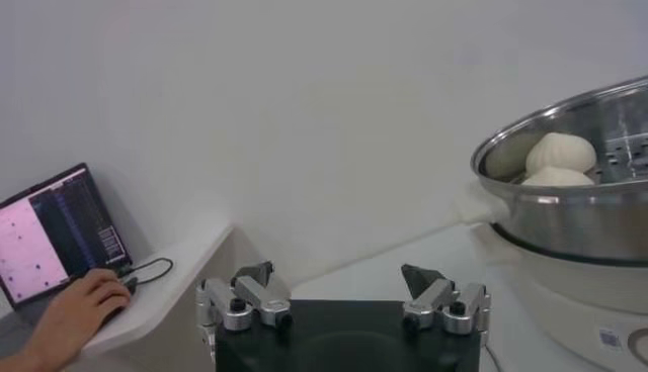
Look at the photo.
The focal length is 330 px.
Prompt: how far is it the spot at pixel (245, 68) to the spot at pixel (511, 109)
(Unit: metres) Number only.
Response: 0.539

Prompt: Depth reading at the spot at pixel (253, 125)? (Unit: metres) Number only.
Response: 0.701

Prompt: For this image, determine the depth of the spot at pixel (511, 109). (Unit: metres) Number only.
Response: 0.656

Prompt: At what distance from the camera does the spot at pixel (232, 151) appear? (Unit: metres) Number only.
Response: 0.719

Prompt: Checking: how far is the spot at pixel (403, 128) from the spot at pixel (253, 125)? (Unit: metres) Number only.
Response: 0.312

